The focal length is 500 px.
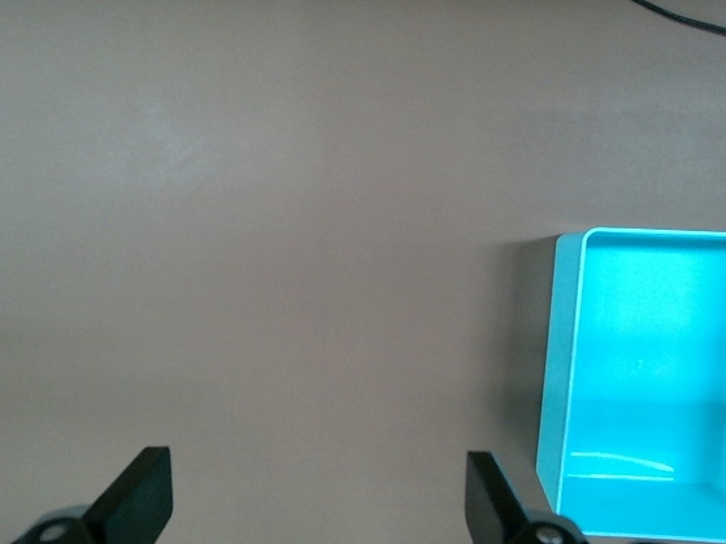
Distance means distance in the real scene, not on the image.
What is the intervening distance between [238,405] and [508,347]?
338mm

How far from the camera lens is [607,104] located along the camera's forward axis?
566mm

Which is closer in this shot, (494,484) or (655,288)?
(494,484)

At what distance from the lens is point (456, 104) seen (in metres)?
0.57

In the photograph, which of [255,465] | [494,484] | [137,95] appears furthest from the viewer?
[255,465]

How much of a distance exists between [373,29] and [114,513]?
0.56 metres

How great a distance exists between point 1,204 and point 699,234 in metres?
0.78

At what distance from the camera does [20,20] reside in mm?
568

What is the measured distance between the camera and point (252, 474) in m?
0.63

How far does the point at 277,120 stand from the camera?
22.67 inches

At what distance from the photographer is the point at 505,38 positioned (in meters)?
0.56

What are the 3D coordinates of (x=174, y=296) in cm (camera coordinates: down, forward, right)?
(3.0, 60.4, -22.8)

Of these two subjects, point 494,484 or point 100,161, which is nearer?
point 494,484

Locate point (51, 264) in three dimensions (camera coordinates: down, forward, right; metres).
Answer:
(-0.009, 0.603, -0.380)

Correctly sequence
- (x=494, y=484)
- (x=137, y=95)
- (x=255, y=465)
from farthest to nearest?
1. (x=255, y=465)
2. (x=137, y=95)
3. (x=494, y=484)

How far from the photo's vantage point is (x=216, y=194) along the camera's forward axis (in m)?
0.59

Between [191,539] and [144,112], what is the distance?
1.768ft

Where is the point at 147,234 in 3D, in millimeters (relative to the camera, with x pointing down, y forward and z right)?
(-45, 596, -258)

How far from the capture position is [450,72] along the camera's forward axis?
56.6 centimetres

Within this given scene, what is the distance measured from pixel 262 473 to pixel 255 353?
0.16m

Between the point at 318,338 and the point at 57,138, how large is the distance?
38.8cm

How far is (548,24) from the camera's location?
55.7cm
